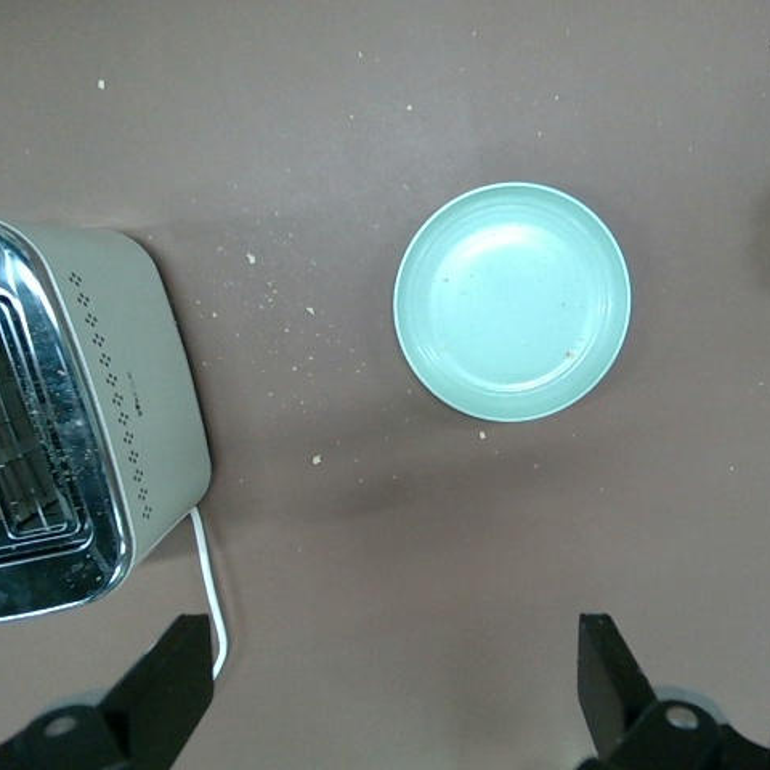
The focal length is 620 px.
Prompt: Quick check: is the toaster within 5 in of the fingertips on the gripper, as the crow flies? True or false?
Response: false

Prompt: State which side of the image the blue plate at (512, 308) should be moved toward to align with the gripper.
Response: left

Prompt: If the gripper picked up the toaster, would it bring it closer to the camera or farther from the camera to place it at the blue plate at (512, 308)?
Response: farther

